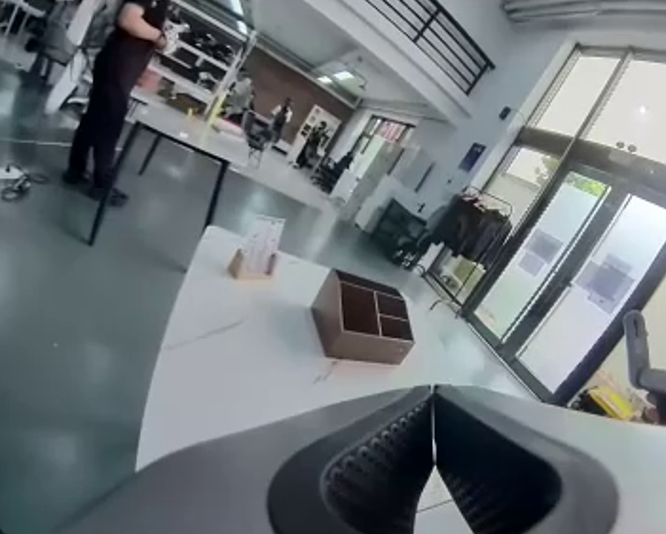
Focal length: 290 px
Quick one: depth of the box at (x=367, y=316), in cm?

roughly 65.8 centimetres

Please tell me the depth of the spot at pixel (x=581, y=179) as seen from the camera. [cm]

roughly 232.7 centimetres

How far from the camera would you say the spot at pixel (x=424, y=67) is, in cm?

roughly 343.4 centimetres

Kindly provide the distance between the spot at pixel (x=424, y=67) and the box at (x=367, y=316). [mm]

roughly 4219 millimetres

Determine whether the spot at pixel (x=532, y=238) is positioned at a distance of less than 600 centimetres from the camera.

yes

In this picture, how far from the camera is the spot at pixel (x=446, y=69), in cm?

roughly 374.3 centimetres

